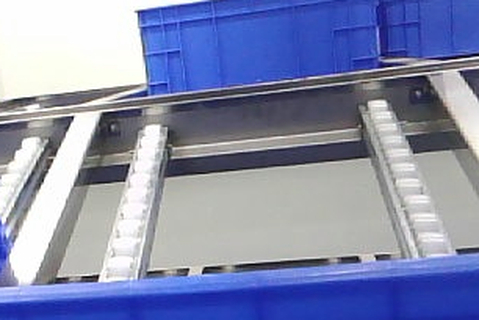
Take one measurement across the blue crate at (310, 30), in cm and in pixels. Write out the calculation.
Real span ~ 42.4 cm
Opposite edges: (144, 52), (375, 22)
Apparent span = sqrt((375 - 144)**2 + (52 - 22)**2) = 233 px
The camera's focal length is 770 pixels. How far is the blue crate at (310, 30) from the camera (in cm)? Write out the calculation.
Distance from the camera = focal length * real span / apparent span = 770 * 42.4 / 233 = 140.1 cm
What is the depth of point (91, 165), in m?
1.025
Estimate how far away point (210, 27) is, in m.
1.441
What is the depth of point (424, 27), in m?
1.715
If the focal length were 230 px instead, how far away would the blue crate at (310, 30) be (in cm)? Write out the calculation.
Distance from the camera = focal length * real span / apparent span = 230 * 42.4 / 233 = 41.9 cm
